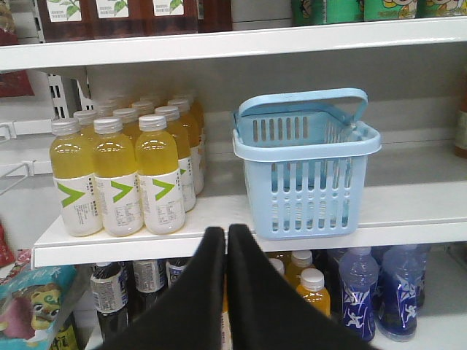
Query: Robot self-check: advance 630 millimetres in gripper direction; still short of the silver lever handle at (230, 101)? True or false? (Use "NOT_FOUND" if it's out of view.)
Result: NOT_FOUND
